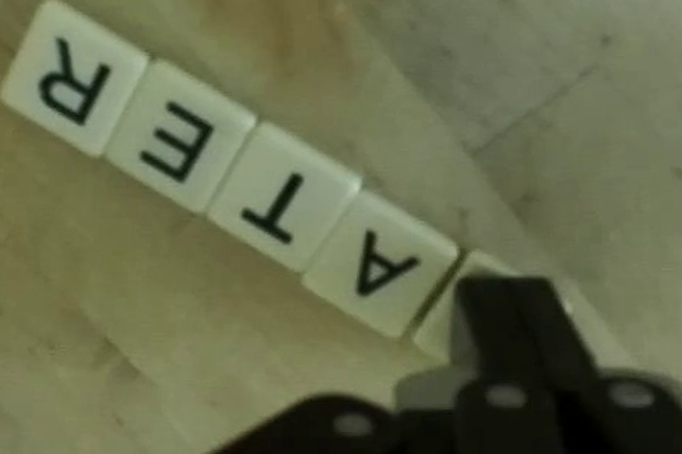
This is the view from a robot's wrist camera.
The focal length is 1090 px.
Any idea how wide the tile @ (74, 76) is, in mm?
18 mm
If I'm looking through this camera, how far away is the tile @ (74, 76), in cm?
16.8 cm
